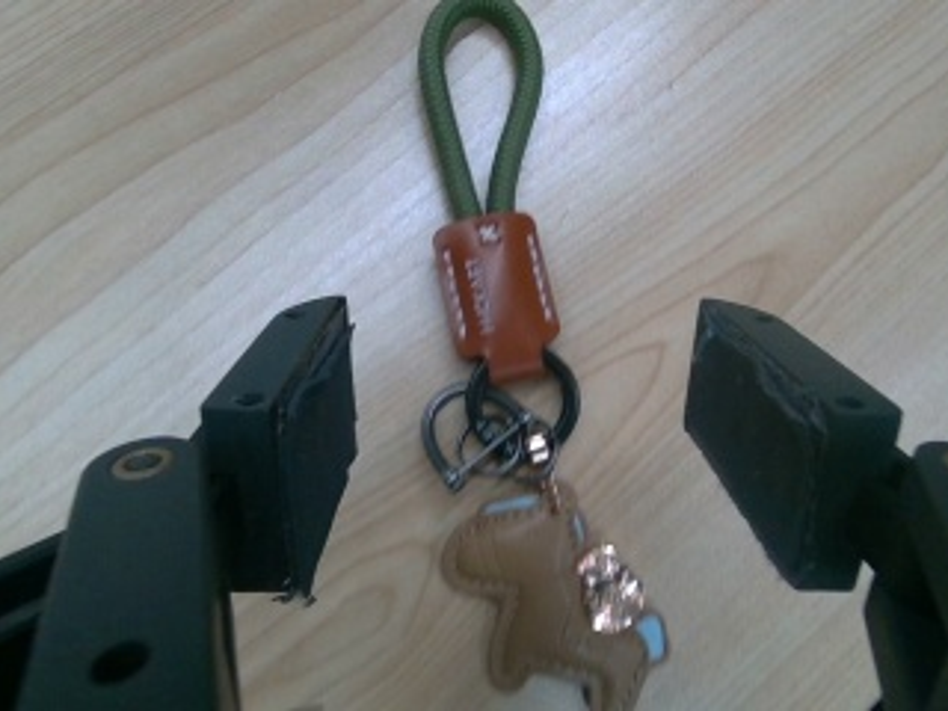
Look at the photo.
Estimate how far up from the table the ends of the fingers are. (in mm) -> 54
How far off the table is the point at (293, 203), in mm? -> 0
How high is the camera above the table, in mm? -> 159
